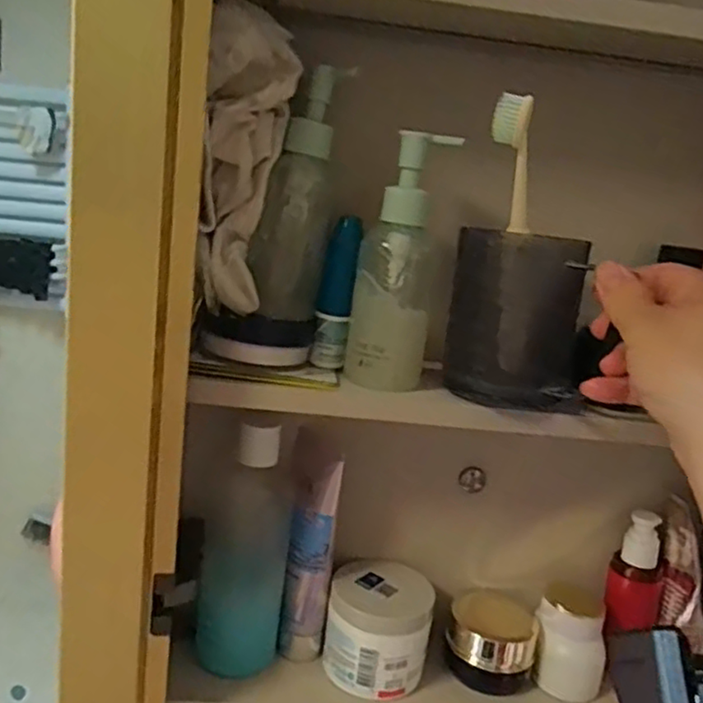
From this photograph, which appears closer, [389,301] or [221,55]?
[221,55]

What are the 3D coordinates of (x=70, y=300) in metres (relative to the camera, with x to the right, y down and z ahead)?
(-0.063, -0.011, 0.149)

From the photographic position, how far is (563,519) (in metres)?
0.505

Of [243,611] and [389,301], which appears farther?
[243,611]

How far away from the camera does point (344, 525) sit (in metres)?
0.487

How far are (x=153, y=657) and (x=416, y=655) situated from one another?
17.4cm

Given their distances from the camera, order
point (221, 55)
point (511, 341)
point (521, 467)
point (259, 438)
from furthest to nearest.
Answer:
point (521, 467)
point (259, 438)
point (511, 341)
point (221, 55)

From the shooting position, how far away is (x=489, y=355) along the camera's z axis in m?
0.392

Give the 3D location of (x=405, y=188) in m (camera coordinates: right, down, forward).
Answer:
(0.032, -0.096, 0.390)

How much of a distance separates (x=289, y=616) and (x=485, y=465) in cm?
17.9

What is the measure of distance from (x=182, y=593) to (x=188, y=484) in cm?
8.3

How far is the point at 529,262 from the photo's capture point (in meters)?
0.374

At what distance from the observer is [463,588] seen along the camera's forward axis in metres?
0.500

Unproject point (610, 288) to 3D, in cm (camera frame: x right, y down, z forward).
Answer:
(13.6, -3.3, 34.6)

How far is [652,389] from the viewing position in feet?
0.970

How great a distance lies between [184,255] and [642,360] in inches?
8.83

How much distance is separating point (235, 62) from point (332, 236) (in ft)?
0.371

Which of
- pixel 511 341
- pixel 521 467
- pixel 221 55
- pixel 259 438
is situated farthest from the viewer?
pixel 521 467

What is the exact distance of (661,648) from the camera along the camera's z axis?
0.243m

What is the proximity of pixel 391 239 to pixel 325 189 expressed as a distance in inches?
2.02

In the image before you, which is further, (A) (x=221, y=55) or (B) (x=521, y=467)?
(B) (x=521, y=467)

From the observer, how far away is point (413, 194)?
1.284 ft

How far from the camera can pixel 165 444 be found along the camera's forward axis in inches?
13.80
